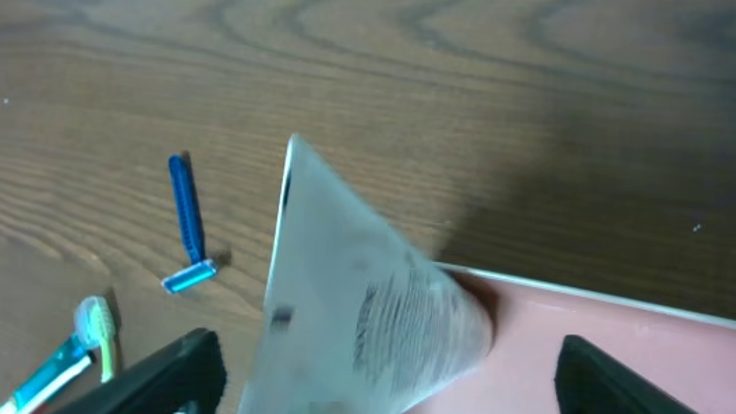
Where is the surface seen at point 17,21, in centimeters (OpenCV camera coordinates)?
(-39.9, -21.2, 52.5)

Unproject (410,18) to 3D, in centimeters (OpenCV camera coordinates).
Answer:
(3.3, -14.6, 34.8)

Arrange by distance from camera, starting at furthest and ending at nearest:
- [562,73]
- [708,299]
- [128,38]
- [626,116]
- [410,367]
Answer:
1. [128,38]
2. [562,73]
3. [626,116]
4. [708,299]
5. [410,367]

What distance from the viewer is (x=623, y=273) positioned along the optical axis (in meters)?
0.254

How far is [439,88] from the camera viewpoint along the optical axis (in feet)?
1.064

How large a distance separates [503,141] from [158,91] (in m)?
0.313

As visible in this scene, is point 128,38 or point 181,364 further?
point 128,38

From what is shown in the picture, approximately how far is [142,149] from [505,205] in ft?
1.032

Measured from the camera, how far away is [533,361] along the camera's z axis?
0.258 m

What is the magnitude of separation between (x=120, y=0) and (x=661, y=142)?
0.511 metres

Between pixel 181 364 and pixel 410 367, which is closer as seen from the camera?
pixel 181 364

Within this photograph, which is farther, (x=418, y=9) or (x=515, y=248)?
(x=418, y=9)

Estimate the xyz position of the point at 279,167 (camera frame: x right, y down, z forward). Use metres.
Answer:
(-0.068, -0.030, 0.352)

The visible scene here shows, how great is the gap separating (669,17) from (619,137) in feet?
0.291

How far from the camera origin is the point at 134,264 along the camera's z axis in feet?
1.229

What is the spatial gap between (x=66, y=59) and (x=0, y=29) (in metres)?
0.131

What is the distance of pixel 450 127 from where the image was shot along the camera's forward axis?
31.4 cm

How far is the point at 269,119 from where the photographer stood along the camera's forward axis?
36.8 cm

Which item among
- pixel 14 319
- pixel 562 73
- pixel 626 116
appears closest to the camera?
pixel 626 116

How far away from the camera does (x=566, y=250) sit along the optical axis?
10.55 inches

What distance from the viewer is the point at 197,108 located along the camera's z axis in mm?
397

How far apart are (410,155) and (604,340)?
0.167 m

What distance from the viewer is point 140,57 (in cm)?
43.9
